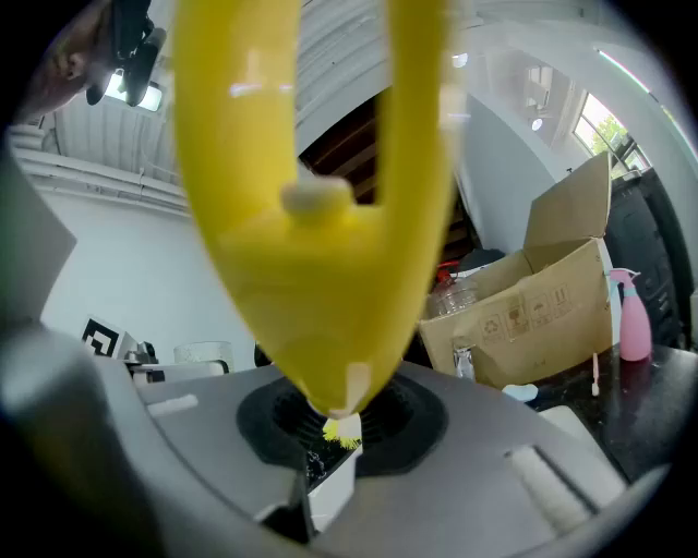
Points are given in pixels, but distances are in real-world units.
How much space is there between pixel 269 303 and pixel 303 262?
0.015 metres

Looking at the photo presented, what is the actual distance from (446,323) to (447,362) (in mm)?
97

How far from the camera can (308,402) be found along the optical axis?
60 mm

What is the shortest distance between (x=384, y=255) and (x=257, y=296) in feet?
0.117

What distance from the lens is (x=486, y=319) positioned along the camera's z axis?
10.96 inches

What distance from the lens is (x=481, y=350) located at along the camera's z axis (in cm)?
28.6

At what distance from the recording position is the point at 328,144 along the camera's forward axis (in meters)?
1.372

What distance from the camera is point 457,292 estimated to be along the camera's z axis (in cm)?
41.0

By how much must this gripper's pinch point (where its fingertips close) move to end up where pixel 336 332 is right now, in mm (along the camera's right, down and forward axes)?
(3, -36, -63)

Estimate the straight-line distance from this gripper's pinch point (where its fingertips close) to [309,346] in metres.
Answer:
0.069

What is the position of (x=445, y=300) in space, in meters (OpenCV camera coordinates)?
(0.261, 0.079, 0.408)

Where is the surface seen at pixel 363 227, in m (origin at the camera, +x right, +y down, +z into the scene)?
(0.003, -0.010, 0.038)

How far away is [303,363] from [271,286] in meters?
0.028

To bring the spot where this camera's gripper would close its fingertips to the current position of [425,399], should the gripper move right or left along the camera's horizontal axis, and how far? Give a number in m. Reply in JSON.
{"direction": "right", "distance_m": 0.035}

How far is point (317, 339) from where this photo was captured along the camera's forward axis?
0.044m

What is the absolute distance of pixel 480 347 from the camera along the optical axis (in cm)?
28.8

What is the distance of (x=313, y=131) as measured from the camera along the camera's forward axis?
1158mm

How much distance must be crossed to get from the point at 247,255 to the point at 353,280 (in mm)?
29

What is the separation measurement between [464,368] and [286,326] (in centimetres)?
37.7

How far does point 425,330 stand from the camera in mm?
322

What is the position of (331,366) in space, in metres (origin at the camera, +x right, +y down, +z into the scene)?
(-0.006, 0.030, 0.048)
